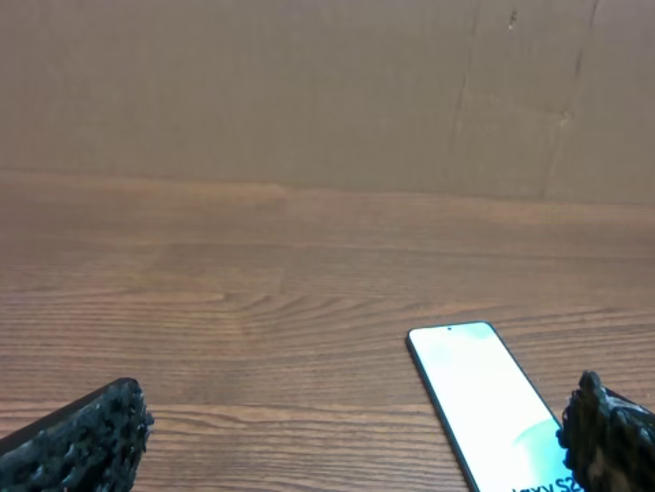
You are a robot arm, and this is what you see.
Between the point at column 423, row 181 and the point at column 581, row 451, the one closer to the camera is the point at column 581, row 451.
Judging by eye, the point at column 126, row 29 is 50.0 cm from the camera.
The vector from the point at column 561, row 178 to the point at column 274, row 63 has a length of 40.9 cm.
Looking through the camera, the point at column 274, row 63 is about 51.8 cm away.
The point at column 581, row 451 lies at a distance from the point at column 474, row 96 of about 51.7 cm.
The estimated depth of the point at column 561, row 178 from the camera is 59.0 cm.
